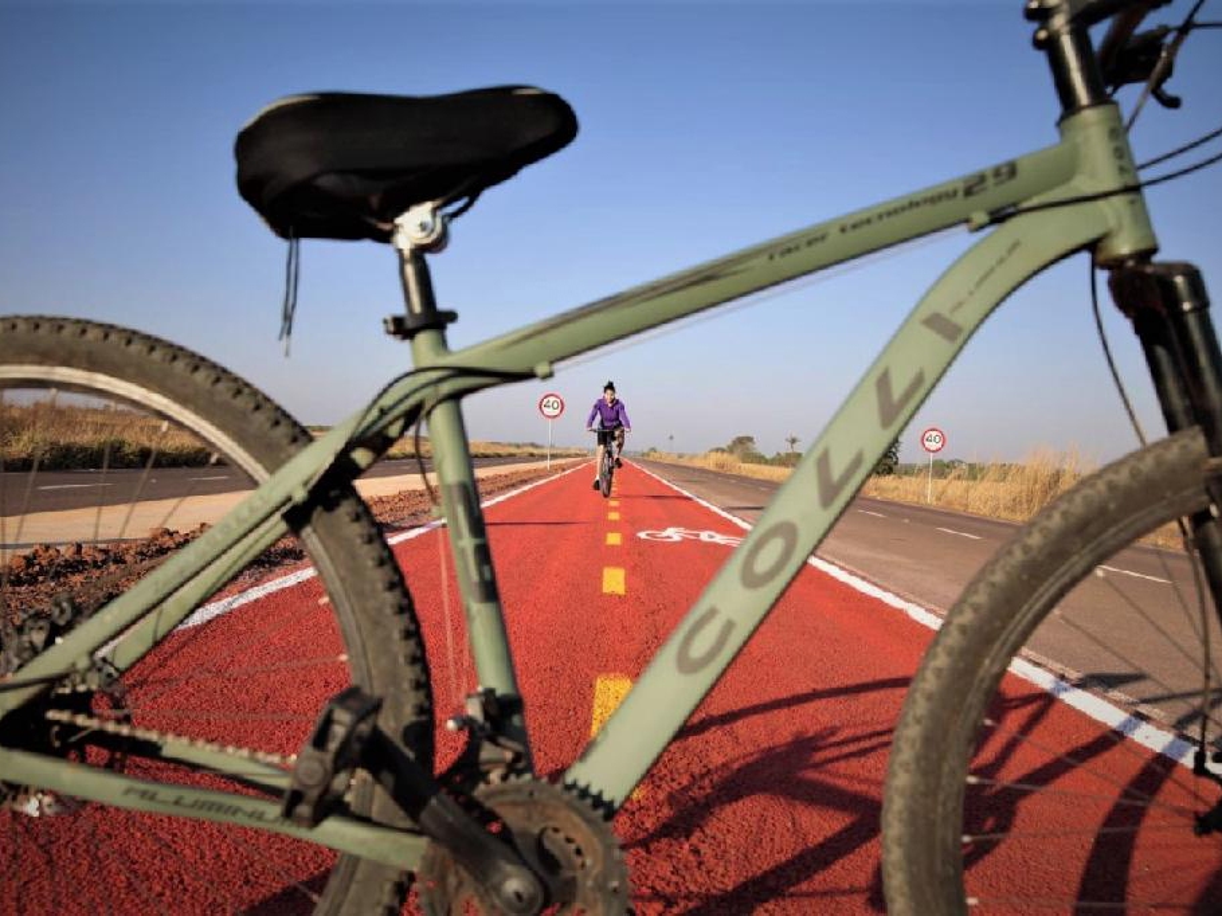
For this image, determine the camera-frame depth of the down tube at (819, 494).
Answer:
64.0 centimeters.
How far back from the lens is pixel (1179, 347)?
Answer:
60.1 centimeters.
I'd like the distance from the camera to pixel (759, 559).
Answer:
63.6 centimeters.
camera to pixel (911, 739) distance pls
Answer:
59.2 centimeters.
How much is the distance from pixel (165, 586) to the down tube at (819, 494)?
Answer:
54.9 centimeters.
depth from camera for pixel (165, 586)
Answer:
64.7 centimeters.
